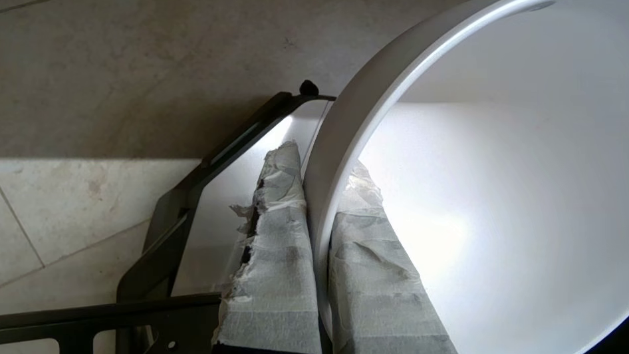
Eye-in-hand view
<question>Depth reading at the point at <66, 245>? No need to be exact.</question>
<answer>~0.59 meters</answer>
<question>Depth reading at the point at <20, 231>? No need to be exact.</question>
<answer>~0.56 meters</answer>
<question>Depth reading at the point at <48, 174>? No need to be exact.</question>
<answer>~0.57 meters</answer>
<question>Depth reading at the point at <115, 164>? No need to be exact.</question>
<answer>~0.61 meters</answer>
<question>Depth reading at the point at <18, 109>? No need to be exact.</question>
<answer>~0.54 meters</answer>
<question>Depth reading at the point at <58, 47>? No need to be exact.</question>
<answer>~0.55 meters</answer>
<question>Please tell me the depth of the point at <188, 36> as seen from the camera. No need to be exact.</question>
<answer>~0.63 meters</answer>
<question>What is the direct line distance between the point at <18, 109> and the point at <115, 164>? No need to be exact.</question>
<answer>~0.14 meters</answer>
